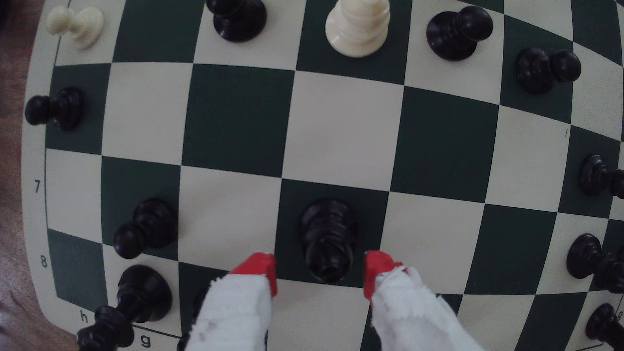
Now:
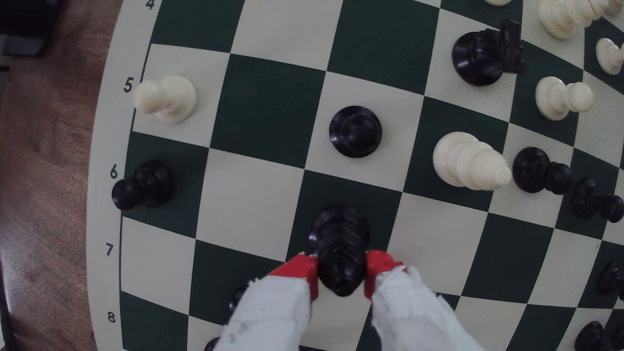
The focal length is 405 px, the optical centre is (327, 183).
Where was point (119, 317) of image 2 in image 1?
[50, 259]
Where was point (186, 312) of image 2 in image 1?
[101, 241]
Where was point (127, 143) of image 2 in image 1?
[51, 79]
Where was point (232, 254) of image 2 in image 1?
[133, 166]
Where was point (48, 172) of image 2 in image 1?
out of view
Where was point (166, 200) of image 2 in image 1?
[77, 121]
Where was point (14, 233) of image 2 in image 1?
out of view
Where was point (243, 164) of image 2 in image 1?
[139, 71]
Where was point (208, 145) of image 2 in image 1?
[110, 61]
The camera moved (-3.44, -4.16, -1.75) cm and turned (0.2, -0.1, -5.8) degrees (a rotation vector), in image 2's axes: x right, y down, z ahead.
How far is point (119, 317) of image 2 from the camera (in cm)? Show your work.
Match in image 1: (50, 259)
Lens distortion: too large to triangulate
Depth: about 16.0 cm
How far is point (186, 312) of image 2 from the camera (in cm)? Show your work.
Match in image 1: (101, 241)
Lens distortion: too large to triangulate
Depth: about 15.8 cm
